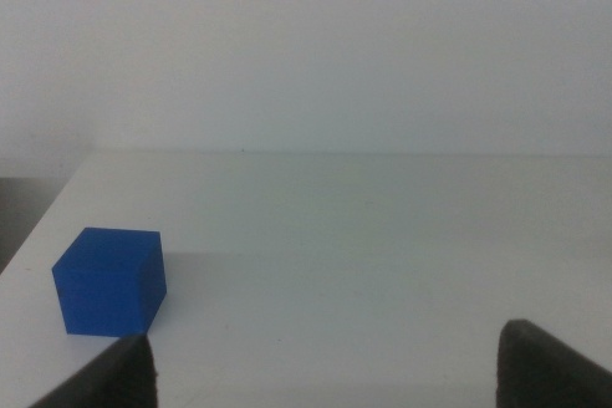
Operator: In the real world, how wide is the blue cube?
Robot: That'd be about 7.1 centimeters.
